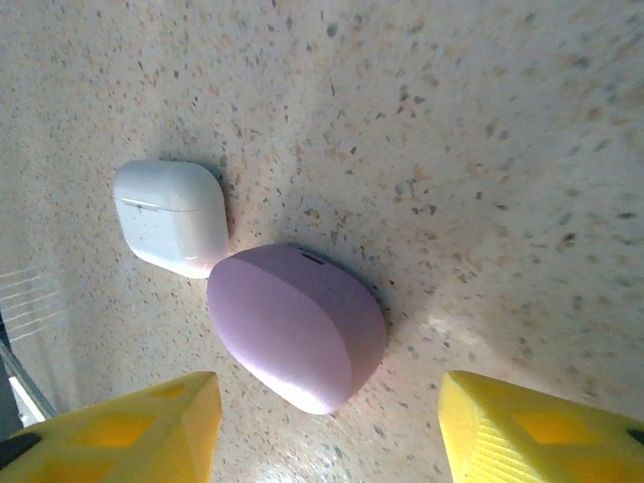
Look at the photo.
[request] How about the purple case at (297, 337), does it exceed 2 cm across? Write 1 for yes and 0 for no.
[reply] 1
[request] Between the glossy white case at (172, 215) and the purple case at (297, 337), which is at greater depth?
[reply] the glossy white case
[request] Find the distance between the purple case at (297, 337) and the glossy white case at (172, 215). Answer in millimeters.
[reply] It comes to 66 mm.
